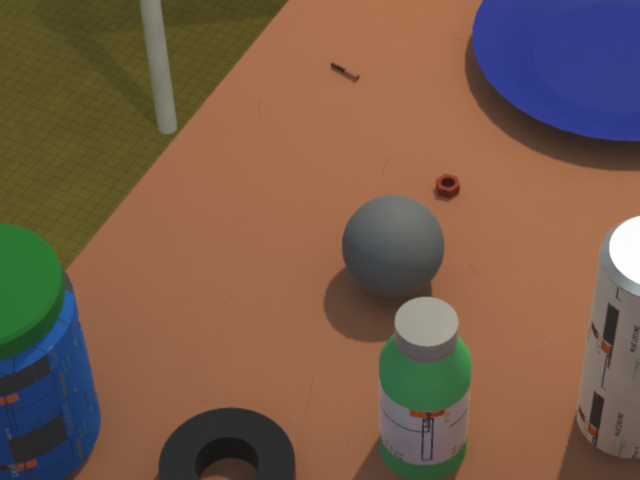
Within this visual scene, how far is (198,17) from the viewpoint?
2.501 meters

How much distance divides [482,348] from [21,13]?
1791mm

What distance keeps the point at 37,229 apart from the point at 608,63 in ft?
4.354

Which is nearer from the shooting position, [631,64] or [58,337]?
[58,337]

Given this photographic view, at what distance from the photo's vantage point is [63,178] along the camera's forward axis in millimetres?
2273

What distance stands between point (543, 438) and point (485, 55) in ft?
0.917

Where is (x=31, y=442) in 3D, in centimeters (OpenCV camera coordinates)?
(-14.1, 9.9, 78.2)

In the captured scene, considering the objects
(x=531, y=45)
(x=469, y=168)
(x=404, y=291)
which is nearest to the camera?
(x=404, y=291)

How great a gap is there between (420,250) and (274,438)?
0.431 feet

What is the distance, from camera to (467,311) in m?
0.888

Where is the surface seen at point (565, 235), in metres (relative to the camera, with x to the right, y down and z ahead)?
(0.142, -0.003, 0.924)

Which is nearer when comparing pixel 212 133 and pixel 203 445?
pixel 203 445

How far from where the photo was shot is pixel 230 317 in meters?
0.891

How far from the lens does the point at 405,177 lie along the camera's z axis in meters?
0.959

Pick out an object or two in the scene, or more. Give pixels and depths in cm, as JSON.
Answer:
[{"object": "nut", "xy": [446, 190], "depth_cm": 94.2}]

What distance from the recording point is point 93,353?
877 mm

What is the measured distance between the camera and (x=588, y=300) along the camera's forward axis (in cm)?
89.1

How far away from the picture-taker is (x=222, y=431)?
32.12 inches
